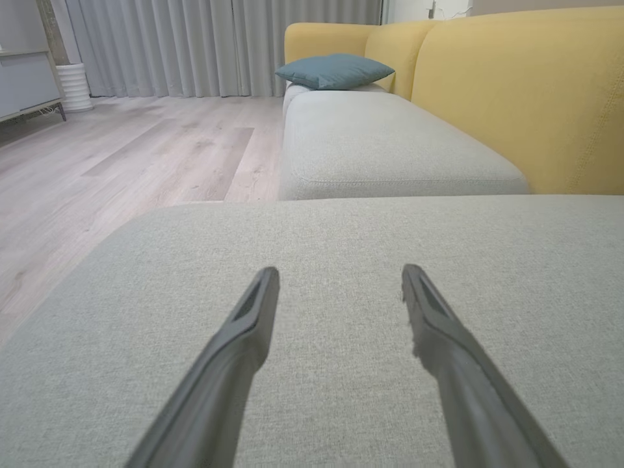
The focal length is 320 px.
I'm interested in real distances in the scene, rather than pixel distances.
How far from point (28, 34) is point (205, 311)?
357.8cm

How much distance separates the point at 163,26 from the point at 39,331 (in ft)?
12.507

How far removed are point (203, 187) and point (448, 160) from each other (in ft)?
3.564

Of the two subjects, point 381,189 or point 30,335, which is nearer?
point 30,335

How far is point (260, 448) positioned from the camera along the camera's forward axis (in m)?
0.189

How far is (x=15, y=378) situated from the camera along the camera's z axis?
0.807 feet

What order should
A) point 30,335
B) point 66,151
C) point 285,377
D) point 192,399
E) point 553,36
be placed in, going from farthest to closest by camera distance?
1. point 66,151
2. point 553,36
3. point 30,335
4. point 285,377
5. point 192,399

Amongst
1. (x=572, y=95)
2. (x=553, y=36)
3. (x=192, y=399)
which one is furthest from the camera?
(x=553, y=36)

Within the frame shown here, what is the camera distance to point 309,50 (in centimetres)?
258.6

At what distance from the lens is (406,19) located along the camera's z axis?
8.001ft

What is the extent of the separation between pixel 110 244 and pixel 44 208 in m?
1.194

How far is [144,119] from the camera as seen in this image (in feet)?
8.607

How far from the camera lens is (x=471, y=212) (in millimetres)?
429

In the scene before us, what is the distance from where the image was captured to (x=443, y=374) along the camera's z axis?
7.2 cm

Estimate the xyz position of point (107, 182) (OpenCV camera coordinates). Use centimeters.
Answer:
(-92.4, -23.1, 151.0)

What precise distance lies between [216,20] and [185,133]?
172.8 cm

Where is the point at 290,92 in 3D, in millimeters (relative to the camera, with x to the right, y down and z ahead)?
(-111, -763, 1756)

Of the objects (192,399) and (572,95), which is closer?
(192,399)

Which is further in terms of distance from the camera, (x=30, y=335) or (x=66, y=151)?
(x=66, y=151)

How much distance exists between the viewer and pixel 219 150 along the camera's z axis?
1.914 metres

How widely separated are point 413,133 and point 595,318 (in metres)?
0.672

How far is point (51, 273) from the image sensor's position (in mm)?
946

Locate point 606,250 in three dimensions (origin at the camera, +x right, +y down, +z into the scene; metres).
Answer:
(0.341, 0.018, 0.332)
